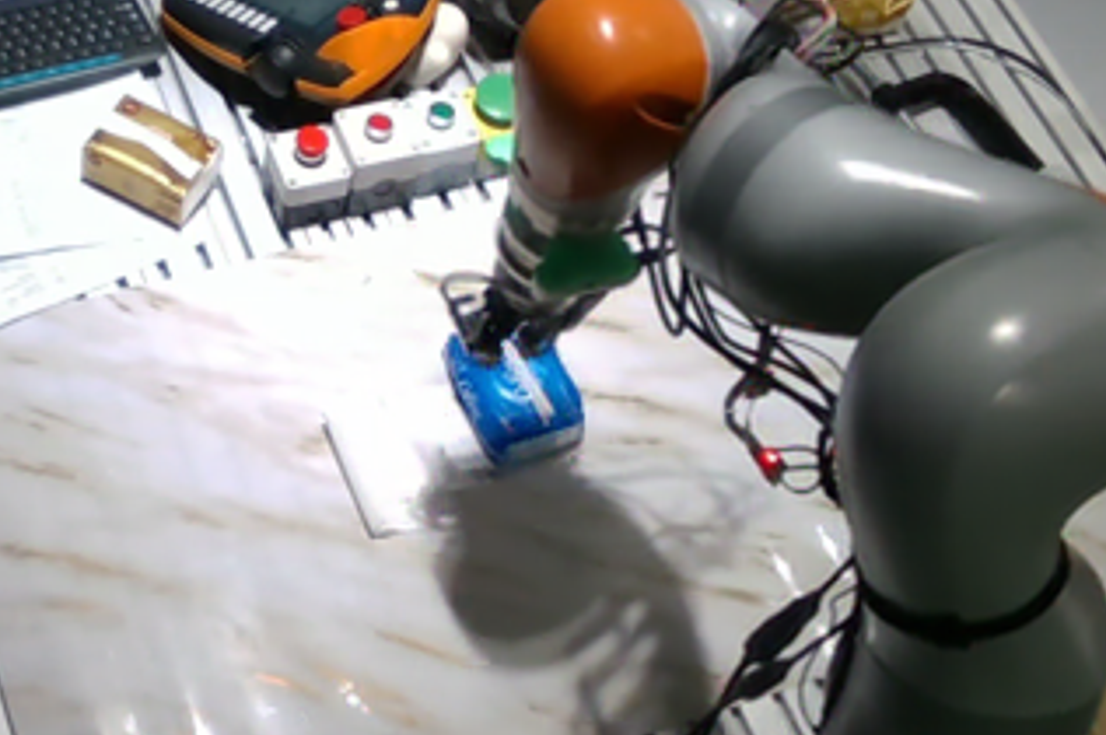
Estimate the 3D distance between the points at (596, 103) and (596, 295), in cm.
33.9
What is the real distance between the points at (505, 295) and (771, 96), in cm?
39.9
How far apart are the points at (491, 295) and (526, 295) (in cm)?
4.9
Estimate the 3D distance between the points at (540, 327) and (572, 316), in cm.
3.2
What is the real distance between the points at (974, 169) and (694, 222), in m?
0.155
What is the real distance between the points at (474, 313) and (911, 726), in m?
0.564
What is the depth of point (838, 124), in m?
0.883
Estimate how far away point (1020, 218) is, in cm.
82.4
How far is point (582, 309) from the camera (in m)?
1.359
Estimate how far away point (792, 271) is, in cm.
88.6
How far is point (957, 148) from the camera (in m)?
0.869
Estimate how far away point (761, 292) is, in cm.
90.8
